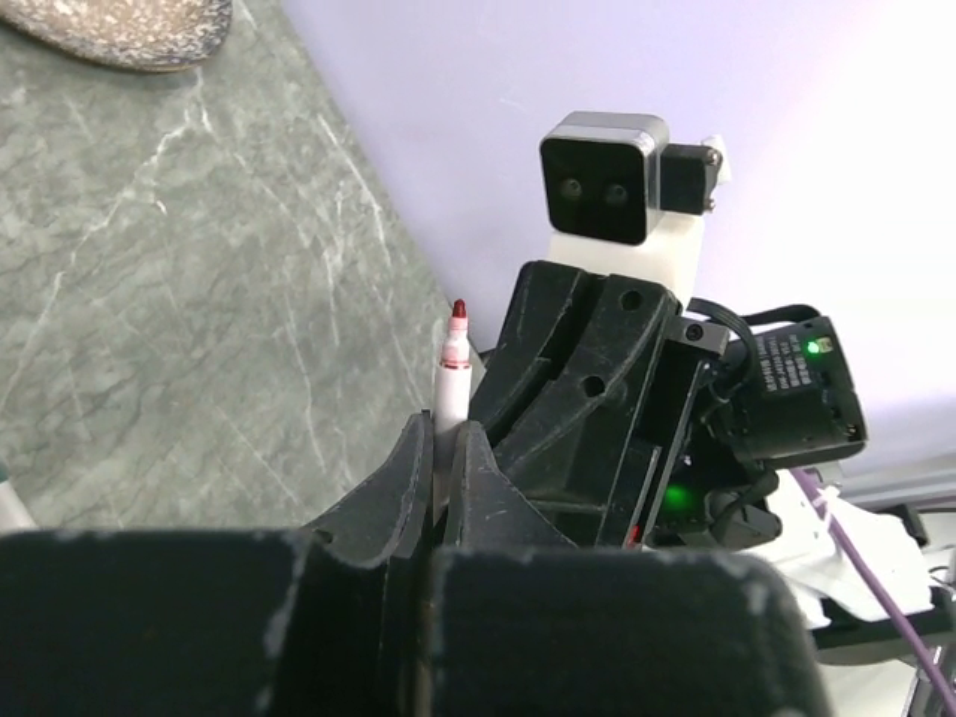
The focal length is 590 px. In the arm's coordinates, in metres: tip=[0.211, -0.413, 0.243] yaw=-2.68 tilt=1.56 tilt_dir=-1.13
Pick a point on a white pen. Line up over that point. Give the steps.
White pen: at (453, 377)
Where the gripper would land: (27, 579)
Offset right in the picture ≈ -0.017 m, ignoring height (the point only appears right of the landing spot because of the viewpoint)
Offset up in the picture ≈ 0.002 m
Picture right, in the arm's axes = (cos(yaw), sin(yaw)) = (cos(-2.68), sin(-2.68)) = (-0.895, -0.445)
Picture up, in the arm's axes = (-sin(yaw), cos(yaw)) = (0.445, -0.895)
Move = offset right × picture right + offset up × picture up = -0.017 × (-0.895, -0.445) + 0.002 × (0.445, -0.895) = (0.016, 0.006) m
New position = tip + move = (0.211, -0.413) + (0.016, 0.006) = (0.227, -0.407) m
Length of the move = √(0.016² + 0.006²) = 0.017 m
Lined up to begin with (within 0.02 m)? 0.017 < 0.02, so yes
